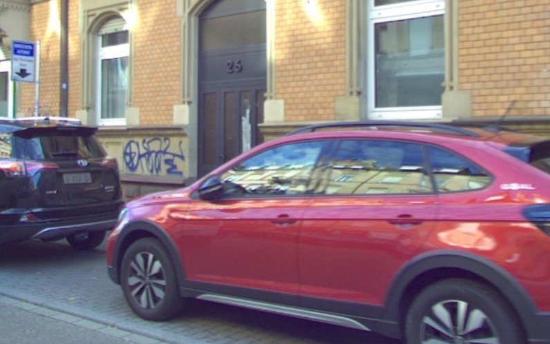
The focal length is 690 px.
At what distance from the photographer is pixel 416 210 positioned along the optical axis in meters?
4.04

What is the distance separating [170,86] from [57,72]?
120 inches

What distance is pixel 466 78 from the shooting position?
25.8ft

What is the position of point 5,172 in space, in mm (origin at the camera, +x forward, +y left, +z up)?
(7112, 2861, -11)

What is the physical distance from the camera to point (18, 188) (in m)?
7.15

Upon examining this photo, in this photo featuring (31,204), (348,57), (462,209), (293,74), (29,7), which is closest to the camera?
(462,209)

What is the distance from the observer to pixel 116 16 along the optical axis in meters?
11.9

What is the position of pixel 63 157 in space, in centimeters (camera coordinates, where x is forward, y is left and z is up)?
(762, 241, 15)

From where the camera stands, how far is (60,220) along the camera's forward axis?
742cm

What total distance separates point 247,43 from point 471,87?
4912 mm

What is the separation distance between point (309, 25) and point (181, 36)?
2.44 meters

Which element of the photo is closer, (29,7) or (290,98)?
(290,98)

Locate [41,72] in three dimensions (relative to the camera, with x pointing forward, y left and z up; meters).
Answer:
(12.74, 4.47, 1.85)

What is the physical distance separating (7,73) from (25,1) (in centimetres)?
183

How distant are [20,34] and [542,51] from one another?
9558mm

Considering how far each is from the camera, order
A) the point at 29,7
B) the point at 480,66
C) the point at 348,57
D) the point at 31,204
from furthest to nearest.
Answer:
the point at 29,7 → the point at 348,57 → the point at 480,66 → the point at 31,204

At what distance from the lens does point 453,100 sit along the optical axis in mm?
8014

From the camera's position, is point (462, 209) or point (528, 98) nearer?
point (462, 209)

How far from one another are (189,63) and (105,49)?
2.41 meters

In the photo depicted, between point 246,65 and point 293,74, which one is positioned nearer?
point 293,74

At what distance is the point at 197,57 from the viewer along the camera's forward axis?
35.1 feet

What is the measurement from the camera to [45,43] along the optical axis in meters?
12.7

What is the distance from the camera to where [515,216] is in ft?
12.2
